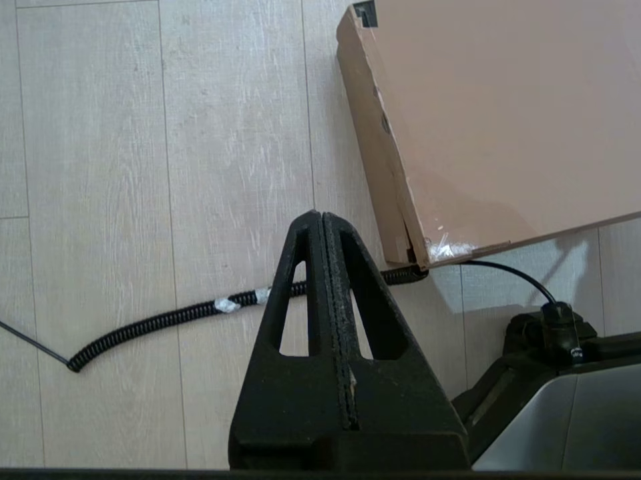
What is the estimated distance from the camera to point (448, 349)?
2.079 feet

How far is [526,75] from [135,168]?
0.507 meters

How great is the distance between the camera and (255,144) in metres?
0.607

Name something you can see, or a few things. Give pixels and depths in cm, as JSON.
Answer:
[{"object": "shoebox", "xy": [523, 127], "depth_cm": 50.0}]

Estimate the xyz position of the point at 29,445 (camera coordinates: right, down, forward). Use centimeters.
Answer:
(-42.5, 30.1, 58.6)

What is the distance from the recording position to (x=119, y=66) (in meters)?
0.591

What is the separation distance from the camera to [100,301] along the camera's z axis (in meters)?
0.589

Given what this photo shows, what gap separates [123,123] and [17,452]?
504 mm

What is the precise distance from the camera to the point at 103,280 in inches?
23.19

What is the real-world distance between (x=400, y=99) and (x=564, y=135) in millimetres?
188

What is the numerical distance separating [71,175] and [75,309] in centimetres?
19.1

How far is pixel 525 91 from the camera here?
0.504 m

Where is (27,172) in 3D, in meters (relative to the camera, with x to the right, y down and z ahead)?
(-0.417, -0.097, 0.580)

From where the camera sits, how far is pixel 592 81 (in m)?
0.512

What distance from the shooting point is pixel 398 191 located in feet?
1.688
